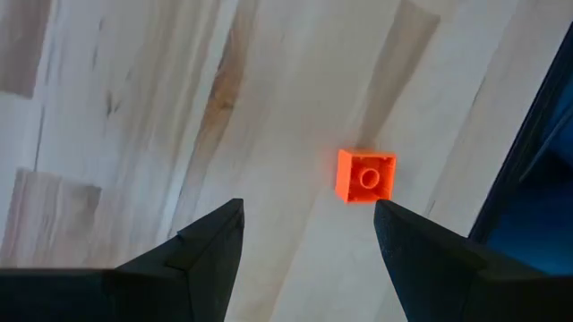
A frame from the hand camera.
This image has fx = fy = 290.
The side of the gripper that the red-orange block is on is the right.
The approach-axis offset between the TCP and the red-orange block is 7.8 centimetres.
